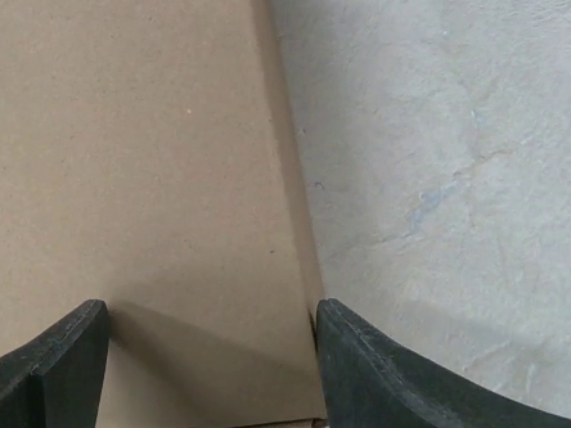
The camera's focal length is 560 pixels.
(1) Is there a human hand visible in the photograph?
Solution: No, there is not.
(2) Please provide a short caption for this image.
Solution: Dark gripper fingers beside brown cardboard
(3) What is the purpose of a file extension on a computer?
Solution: A file extension indicates the type of a file and helps the system choose a program to open it.
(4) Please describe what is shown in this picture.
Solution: A flat brown object resembling cardboard lies against a pale grey, slightly marked surface, with two dark gripper fingers visible at the bottom.
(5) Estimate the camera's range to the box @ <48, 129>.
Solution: approx. 14.4 cm
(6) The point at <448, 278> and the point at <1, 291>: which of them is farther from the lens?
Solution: the point at <448, 278>
